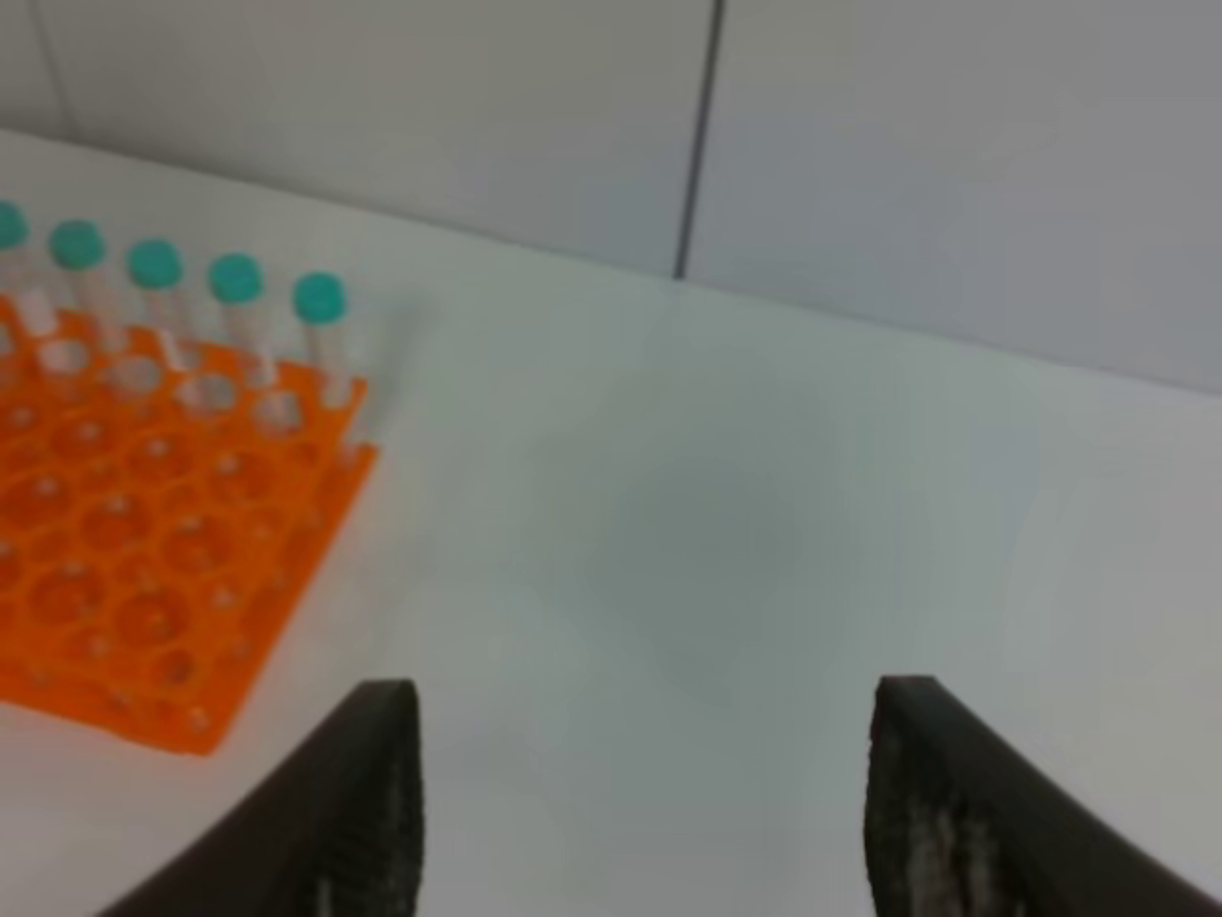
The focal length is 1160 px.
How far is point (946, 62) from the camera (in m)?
0.486
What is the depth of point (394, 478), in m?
0.525
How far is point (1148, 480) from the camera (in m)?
0.554
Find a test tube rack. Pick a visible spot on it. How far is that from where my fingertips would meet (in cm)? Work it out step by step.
Where the fingertips would meet: at (639, 749), depth ≈ 12.0 cm
Test tube rack: at (167, 526), depth ≈ 44.8 cm
Ahead = object depth - fingertip depth = 44.8 - 12.0 = 32.8 cm
Right of the fingertips ≈ -17.4 cm
Down from the fingertips ≈ -0.5 cm
Distance = sqrt(ahead^2 + right^2 + down^2) = sqrt(32.8^2 + (-17.4)^2 + (-0.5)^2) = 37.1 cm
